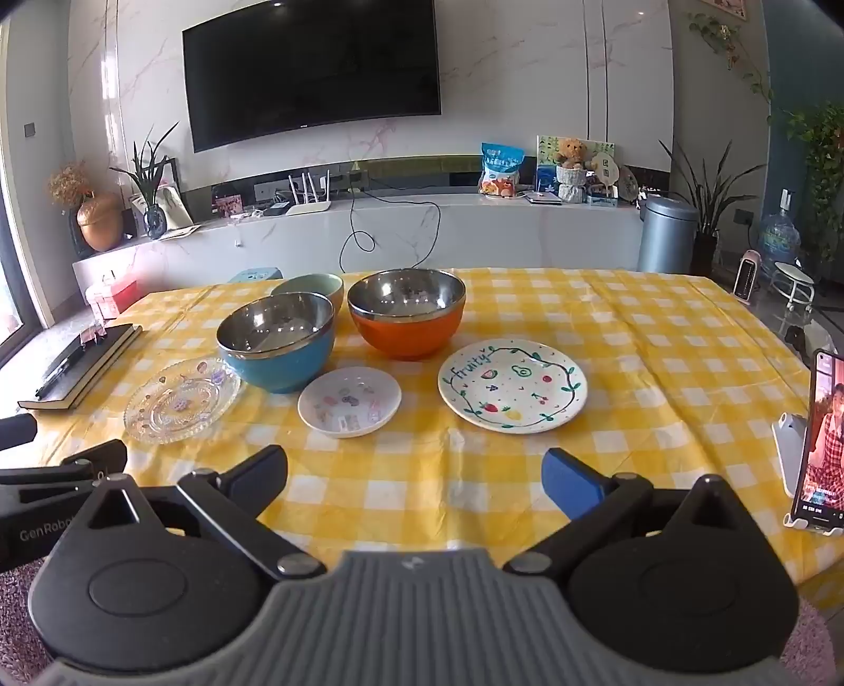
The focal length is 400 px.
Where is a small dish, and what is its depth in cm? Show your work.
Position in the image: (353, 401)
Edges: (298, 406), (401, 399)
Size in the image = √((401 - 298)² + (406 - 399)²) = 103 px
Physical size ≈ 9.4 cm
Depth = focal length × physical size / size in the image = 400 × 9.4 / 103 = 36.5 cm
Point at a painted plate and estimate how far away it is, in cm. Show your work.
Position in the image: (502, 384)
Edges: (439, 377), (586, 395)
Size in the image = √((586 - 439)² + (395 - 377)²) = 148 px
Physical size ≈ 13.9 cm
Depth = focal length × physical size / size in the image = 400 × 13.9 / 148 = 37.6 cm
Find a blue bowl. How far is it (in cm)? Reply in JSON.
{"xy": [253, 339], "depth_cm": 39.2}
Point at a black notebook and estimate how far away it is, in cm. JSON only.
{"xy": [106, 349], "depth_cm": 44.5}
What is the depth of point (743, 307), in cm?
48.7
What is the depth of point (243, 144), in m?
1.550
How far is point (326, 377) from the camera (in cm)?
37.8
